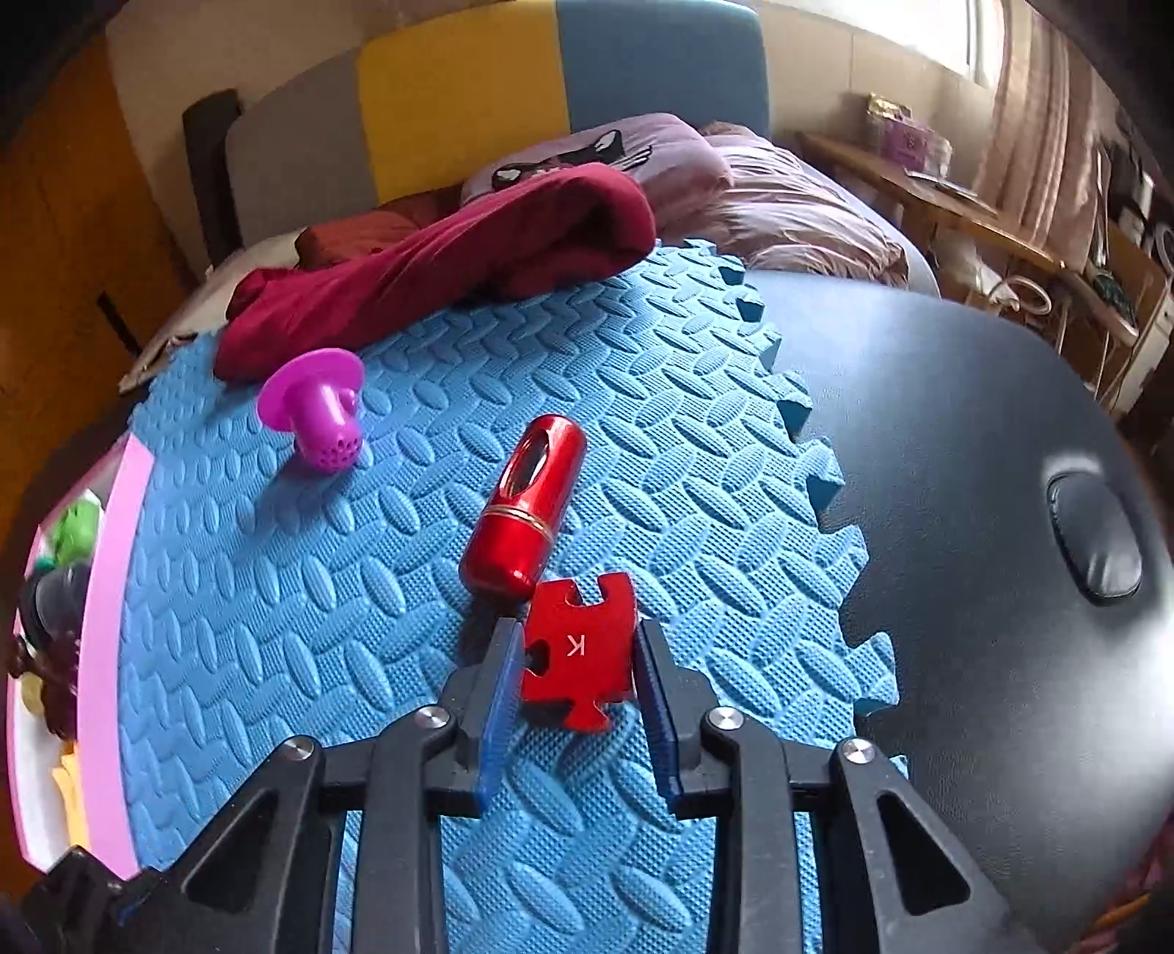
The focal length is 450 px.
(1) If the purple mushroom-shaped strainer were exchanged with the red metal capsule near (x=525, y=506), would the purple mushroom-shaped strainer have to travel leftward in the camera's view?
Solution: No.
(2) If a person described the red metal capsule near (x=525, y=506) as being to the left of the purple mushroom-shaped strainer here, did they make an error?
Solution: Yes.
